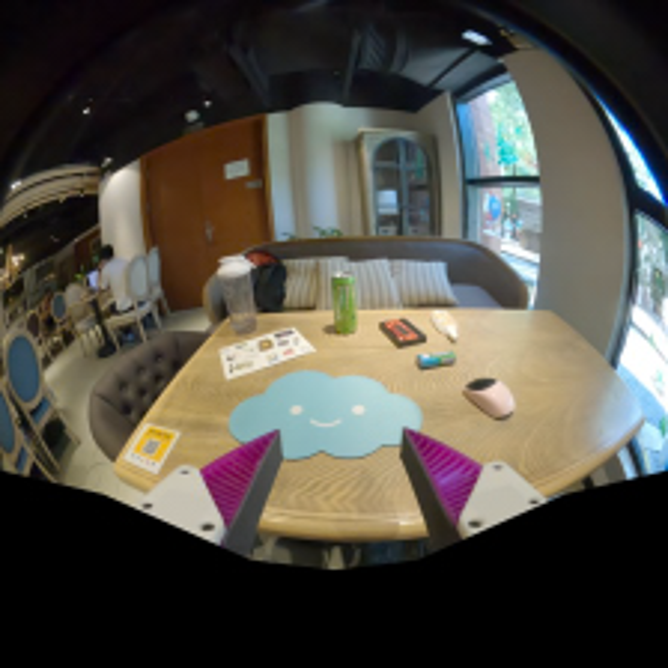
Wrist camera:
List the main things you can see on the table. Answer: Cloud-shaped mat, green can, clear tumbler, pink mouse, sticker sheet, yellow card, small red-and-black item, small blue-and-green item, small white item
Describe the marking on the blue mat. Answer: It has a simple smiling face with two pale eyes and a curved mouth.
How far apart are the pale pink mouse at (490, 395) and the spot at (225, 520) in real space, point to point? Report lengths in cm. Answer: 43.3
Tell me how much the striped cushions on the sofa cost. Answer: I can't tell what the cushions cost from a photo.
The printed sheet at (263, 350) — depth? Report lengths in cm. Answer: 61.8
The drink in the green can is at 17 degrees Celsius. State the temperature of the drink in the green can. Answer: 17 degrees Celsius
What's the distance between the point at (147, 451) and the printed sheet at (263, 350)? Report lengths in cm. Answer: 36.9
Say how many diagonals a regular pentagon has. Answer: A regular pentagon has five diagonals.
